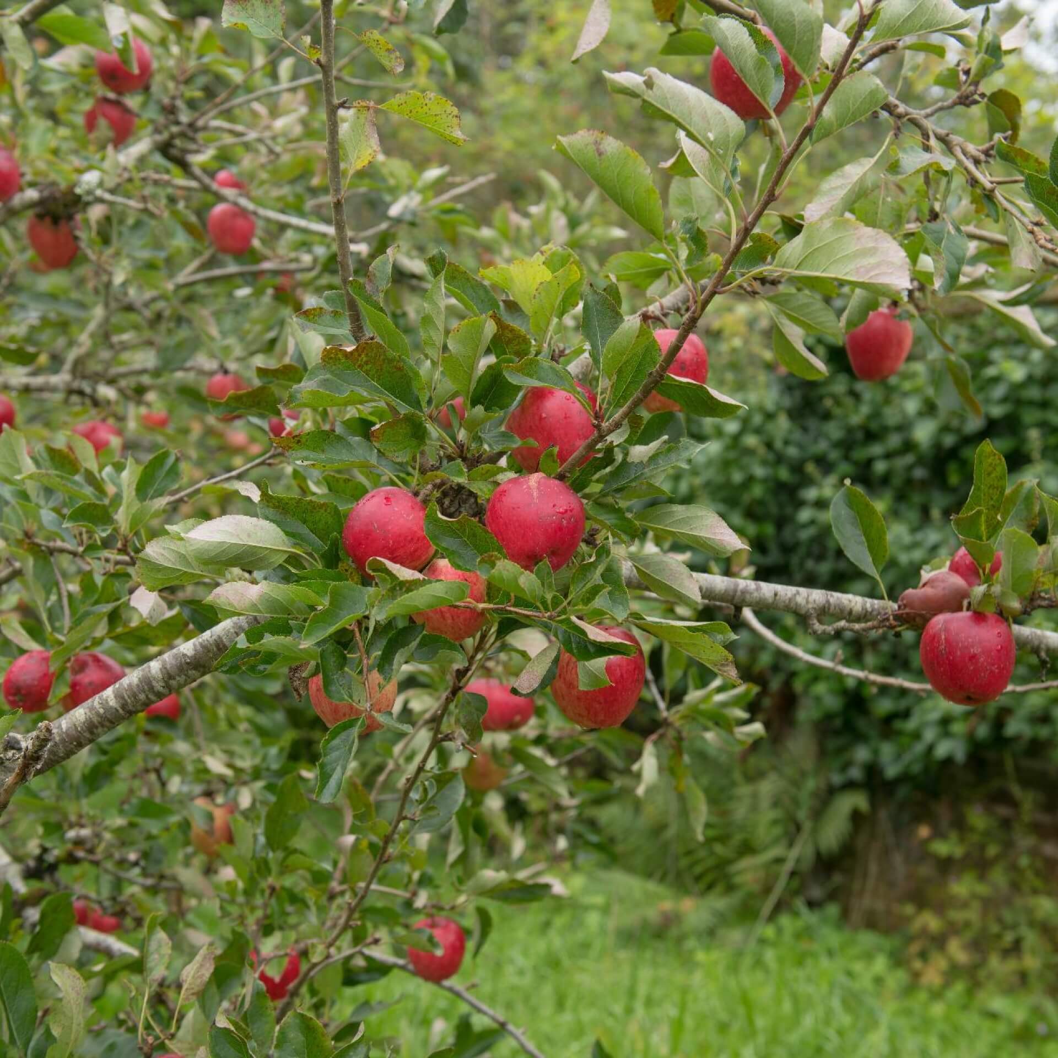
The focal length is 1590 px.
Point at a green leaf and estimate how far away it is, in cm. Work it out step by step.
Pixel: (617, 176)
Opposite edges: (576, 132), (663, 235)
Size in the image = √((663 - 576)² + (235 - 132)²) = 135 px
Physical size ≈ 8.8 cm
Depth = focal length × physical size / size in the image = 1590 × 8.8 / 135 = 103.6 cm
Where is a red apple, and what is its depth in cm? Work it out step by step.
Pixel: (536, 521)
Opposite edges: (492, 496), (579, 543)
Size in the image = √((579 - 492)² + (543 - 496)²) = 99 px
Physical size ≈ 6.0 cm
Depth = focal length × physical size / size in the image = 1590 × 6.0 / 99 = 96.4 cm
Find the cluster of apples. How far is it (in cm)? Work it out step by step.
Pixel: (960, 634)
Opposite edges: (940, 570), (981, 703)
Size in the image = √((981 - 940)² + (703 - 570)²) = 139 px
Physical size ≈ 10.0 cm
Depth = focal length × physical size / size in the image = 1590 × 10.0 / 139 = 114.4 cm
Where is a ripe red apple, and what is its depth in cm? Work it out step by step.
Pixel: (602, 696)
Opposite edges: (566, 715), (642, 653)
Size in the image = √((642 - 566)² + (715 - 653)²) = 98 px
Physical size ≈ 6.7 cm
Depth = focal length × physical size / size in the image = 1590 × 6.7 / 98 = 108.7 cm
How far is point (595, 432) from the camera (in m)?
1.003
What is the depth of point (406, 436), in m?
0.987
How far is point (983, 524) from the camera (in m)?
1.127
